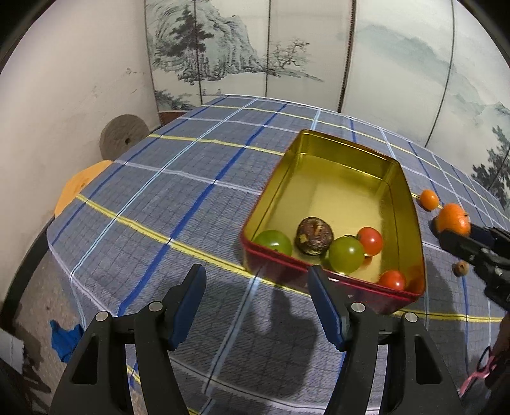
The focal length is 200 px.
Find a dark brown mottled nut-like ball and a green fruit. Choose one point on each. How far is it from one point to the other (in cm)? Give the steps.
Dark brown mottled nut-like ball: at (314, 235), depth: about 18.3 cm
Green fruit: at (271, 238), depth: about 16.8 cm
Gap in the image plane: about 4.3 cm
Depth gap = 18.3 - 16.8 = 1.5 cm
Distance = sqrt(gap in the image plane^2 + depth gap^2) = sqrt(4.3^2 + 1.5^2) = 4.6 cm
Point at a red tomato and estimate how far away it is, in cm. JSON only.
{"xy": [369, 237], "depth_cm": 17.7}
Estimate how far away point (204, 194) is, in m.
0.25
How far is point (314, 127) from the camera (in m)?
0.41
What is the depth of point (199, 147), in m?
0.34
